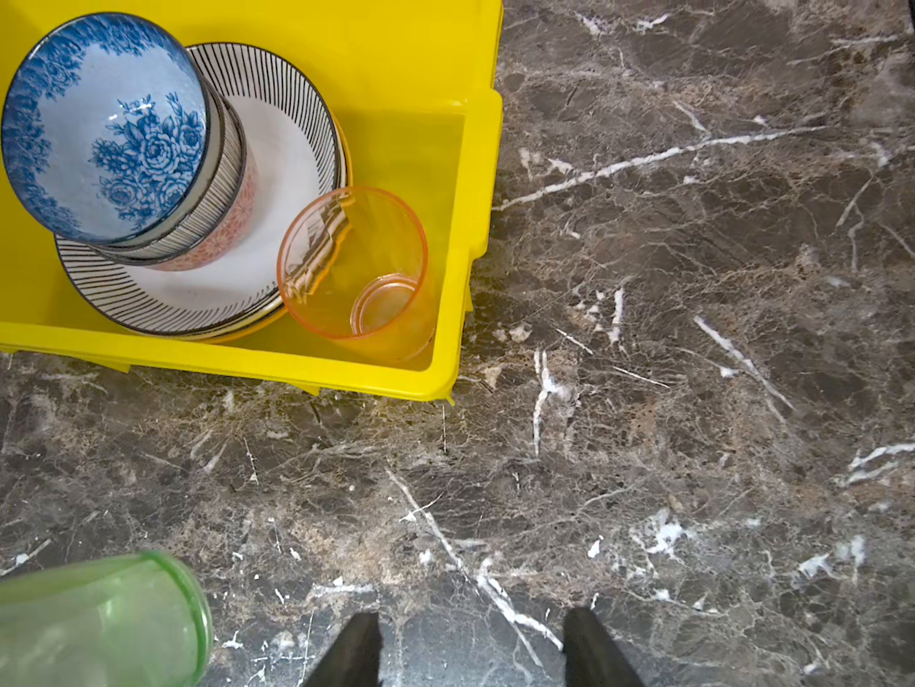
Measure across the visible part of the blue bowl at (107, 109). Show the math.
True span: about 11.8 cm
Opposite edges: (34, 216), (181, 44)
Span in pixels = sqrt((181 - 34)^2 + (216 - 44)^2) = 226 px
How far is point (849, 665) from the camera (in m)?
0.26
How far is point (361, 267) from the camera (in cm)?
32.8
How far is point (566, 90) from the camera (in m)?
0.35
